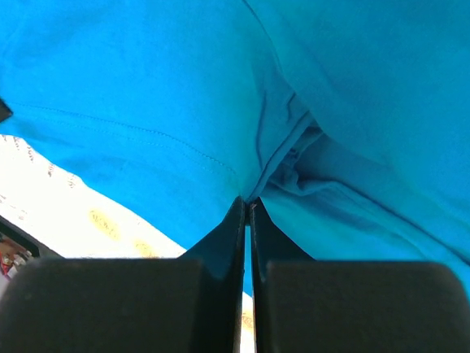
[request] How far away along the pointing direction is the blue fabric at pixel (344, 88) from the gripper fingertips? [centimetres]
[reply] 1.3 cm in the pointing direction.
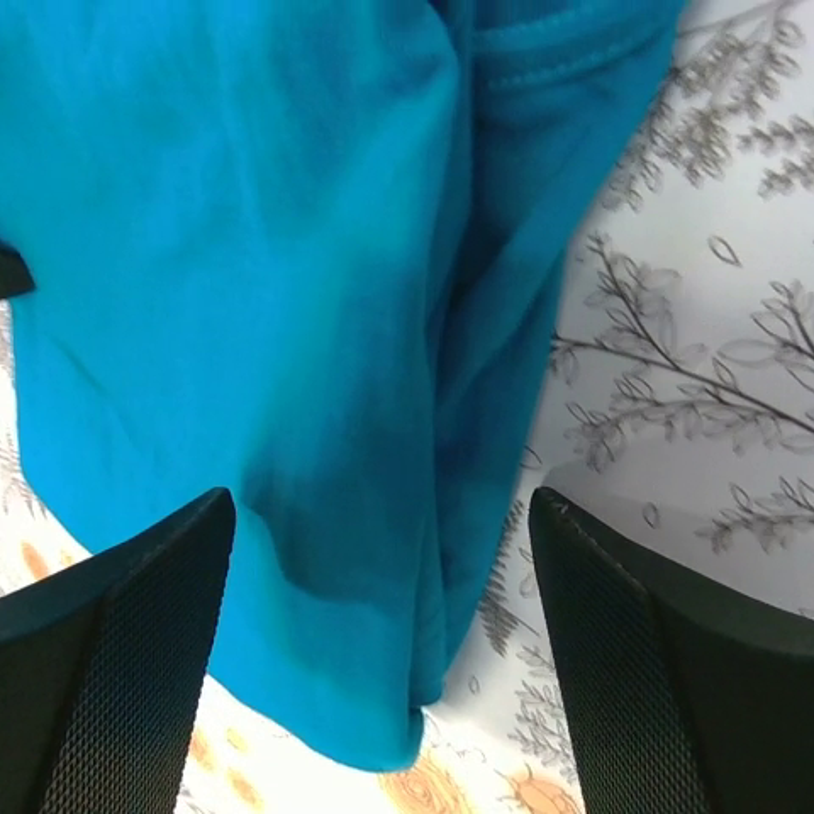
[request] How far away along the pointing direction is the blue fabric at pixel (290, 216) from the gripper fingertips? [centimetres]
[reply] 2.8 cm in the pointing direction.
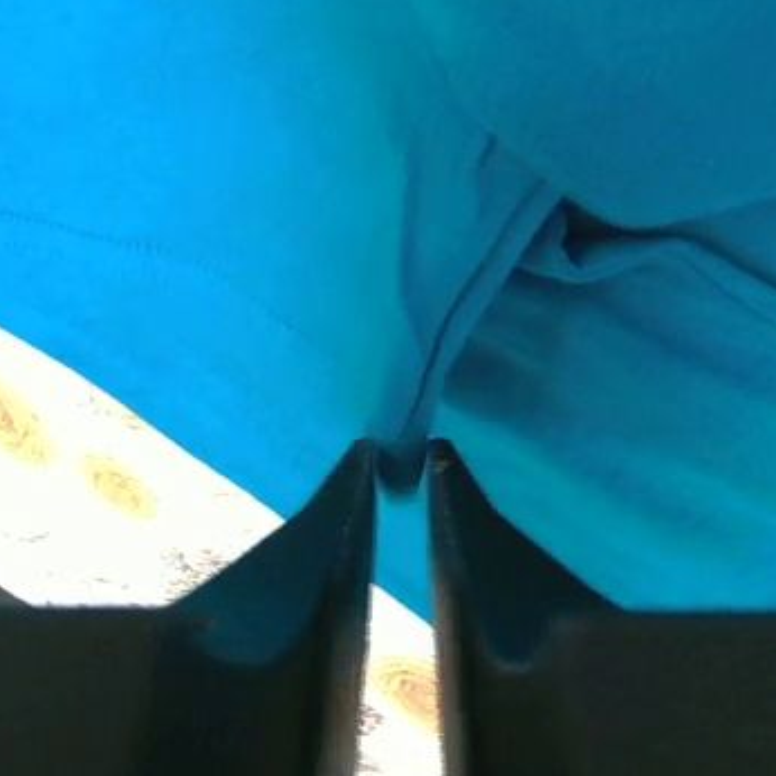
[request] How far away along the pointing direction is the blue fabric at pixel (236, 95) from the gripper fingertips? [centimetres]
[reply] 3.8 cm in the pointing direction.
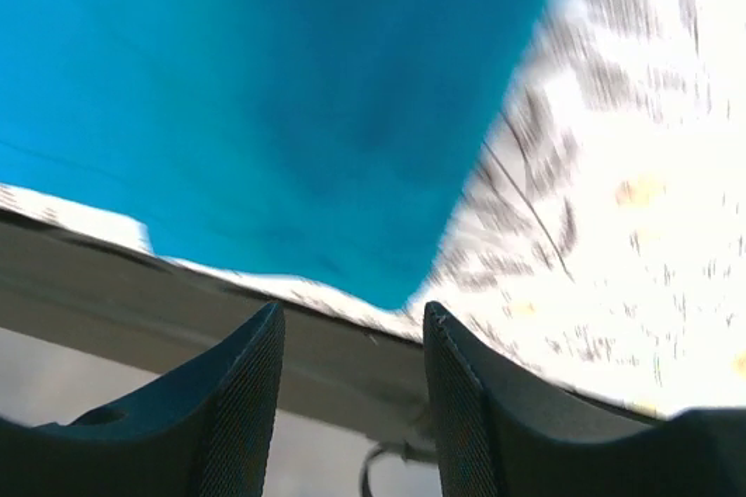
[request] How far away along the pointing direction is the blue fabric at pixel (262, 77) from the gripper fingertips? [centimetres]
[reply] 3.8 cm in the pointing direction.
